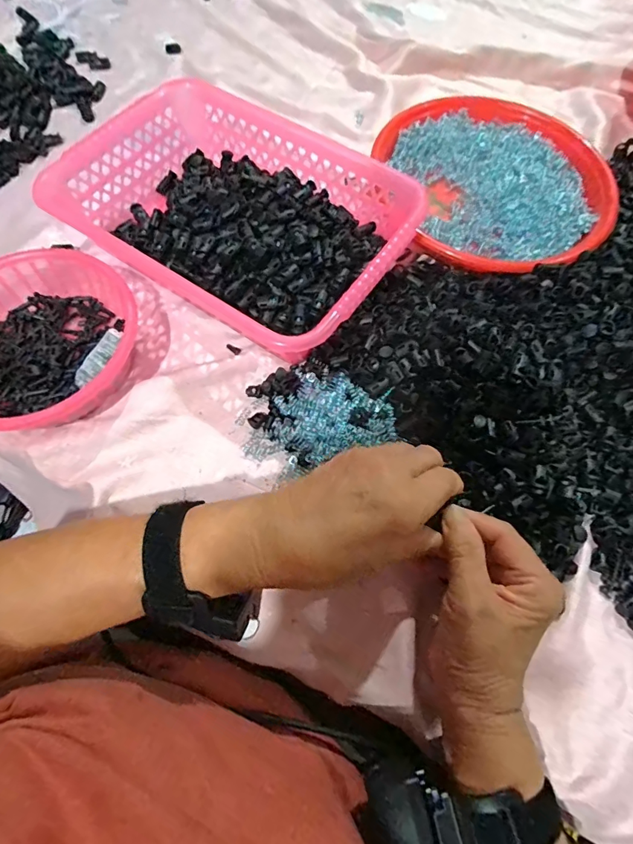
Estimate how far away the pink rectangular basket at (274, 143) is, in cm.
41.9
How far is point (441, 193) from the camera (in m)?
0.450
